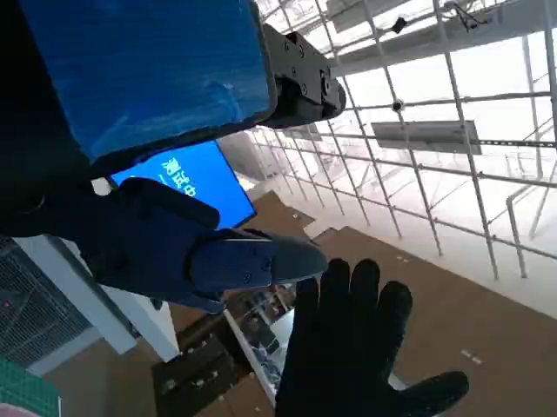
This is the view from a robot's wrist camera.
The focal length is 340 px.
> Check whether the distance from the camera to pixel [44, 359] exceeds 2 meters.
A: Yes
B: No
B
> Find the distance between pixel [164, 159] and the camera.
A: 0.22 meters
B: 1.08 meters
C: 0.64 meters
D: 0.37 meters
B
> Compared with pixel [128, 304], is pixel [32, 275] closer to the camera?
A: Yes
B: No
B
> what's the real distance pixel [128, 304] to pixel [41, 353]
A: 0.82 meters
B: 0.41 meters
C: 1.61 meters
B
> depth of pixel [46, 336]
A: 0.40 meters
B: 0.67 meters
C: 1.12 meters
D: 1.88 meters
C
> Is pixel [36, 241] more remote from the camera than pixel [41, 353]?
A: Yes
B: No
B
